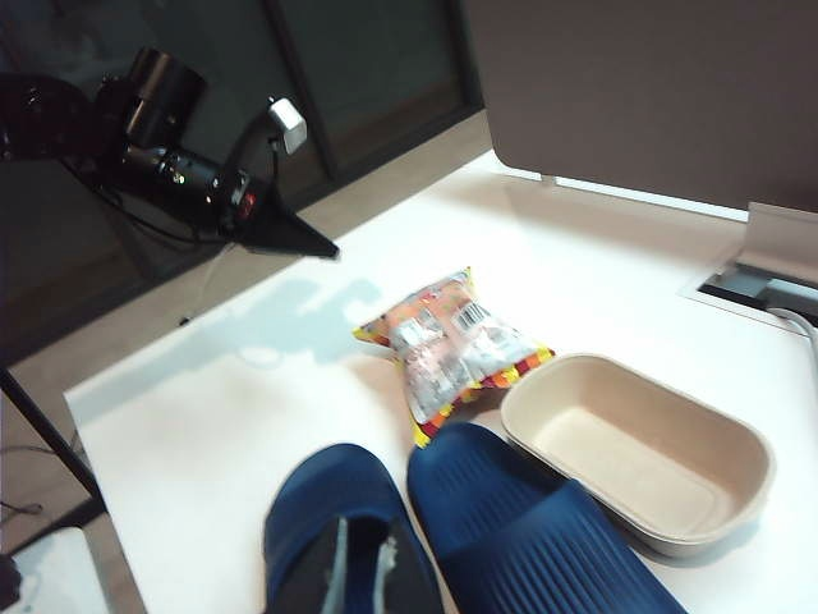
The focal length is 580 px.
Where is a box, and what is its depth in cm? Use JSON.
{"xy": [640, 449], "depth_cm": 45.4}
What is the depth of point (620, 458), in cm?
45.2
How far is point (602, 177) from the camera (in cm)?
78.7
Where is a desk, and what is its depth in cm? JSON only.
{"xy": [230, 422], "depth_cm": 61.1}
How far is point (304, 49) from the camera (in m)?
2.74
